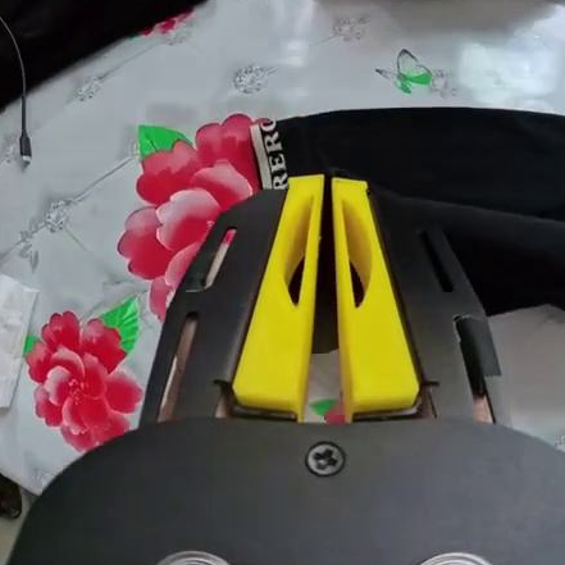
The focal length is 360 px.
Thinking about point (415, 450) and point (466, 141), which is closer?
point (415, 450)

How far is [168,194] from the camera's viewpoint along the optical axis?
0.322 metres

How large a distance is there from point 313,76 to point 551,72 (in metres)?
0.273

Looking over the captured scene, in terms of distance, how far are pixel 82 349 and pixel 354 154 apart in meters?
0.317

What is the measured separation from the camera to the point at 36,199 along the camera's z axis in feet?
1.135

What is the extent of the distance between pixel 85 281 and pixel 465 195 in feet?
1.203

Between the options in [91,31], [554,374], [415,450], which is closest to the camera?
[415,450]

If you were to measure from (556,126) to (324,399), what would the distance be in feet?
1.134

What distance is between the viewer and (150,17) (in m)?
0.324

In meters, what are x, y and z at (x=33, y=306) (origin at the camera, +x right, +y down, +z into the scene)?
(-0.262, 0.041, 0.342)

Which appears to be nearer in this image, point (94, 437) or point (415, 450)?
point (415, 450)

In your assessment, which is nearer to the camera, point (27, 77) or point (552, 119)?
point (552, 119)

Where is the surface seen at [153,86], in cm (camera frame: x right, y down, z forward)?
(-14.4, -19.6, 33.0)

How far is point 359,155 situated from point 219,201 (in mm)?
131

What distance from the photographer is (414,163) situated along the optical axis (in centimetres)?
28.9

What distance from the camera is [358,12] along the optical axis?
0.304 m

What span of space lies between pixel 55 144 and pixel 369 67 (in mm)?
355

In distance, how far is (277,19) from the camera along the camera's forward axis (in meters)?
0.316

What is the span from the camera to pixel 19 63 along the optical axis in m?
0.321

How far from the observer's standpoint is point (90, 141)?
338 mm

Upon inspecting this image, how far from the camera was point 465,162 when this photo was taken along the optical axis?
28.4cm

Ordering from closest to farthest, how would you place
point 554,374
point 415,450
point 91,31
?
point 415,450, point 554,374, point 91,31

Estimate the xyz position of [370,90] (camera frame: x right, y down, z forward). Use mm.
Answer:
(83, -181, 300)
